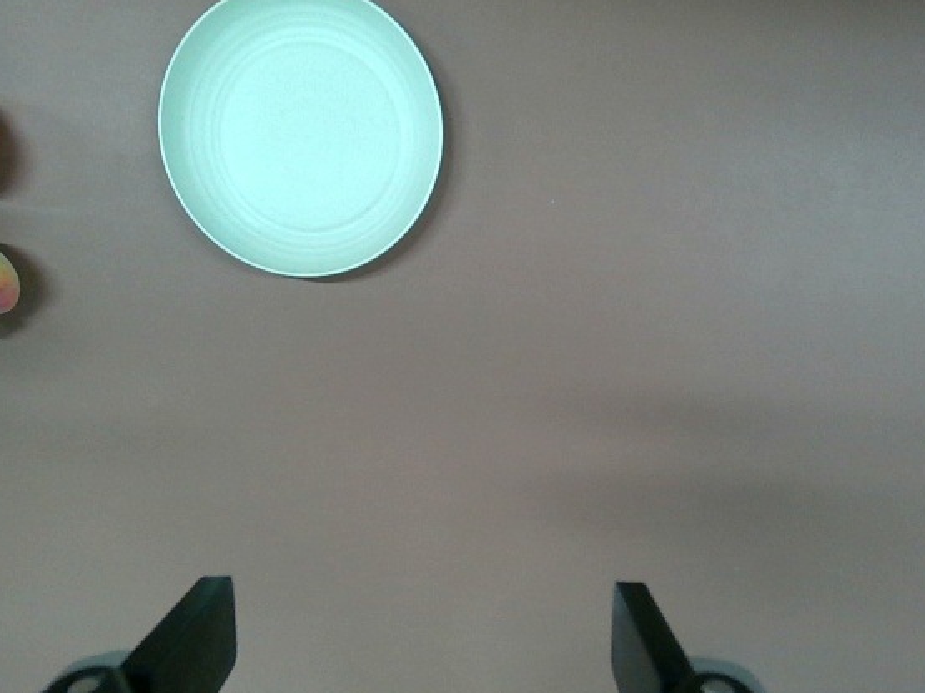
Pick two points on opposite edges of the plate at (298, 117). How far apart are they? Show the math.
Physical size ≈ 23.0 cm
Edge pixels: (158, 127), (441, 127)
Size in the image = 441 - 158 = 283 px
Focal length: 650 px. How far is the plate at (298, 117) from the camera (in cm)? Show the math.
Distance from the camera = focal length · physical size / size in the image = 650 · 23.0 / 283 = 52.8 cm
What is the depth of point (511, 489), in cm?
58.8
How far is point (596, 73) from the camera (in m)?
0.526
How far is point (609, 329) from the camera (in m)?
0.562
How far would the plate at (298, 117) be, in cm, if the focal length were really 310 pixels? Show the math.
Distance from the camera = focal length · physical size / size in the image = 310 · 23.0 / 283 = 25.2 cm
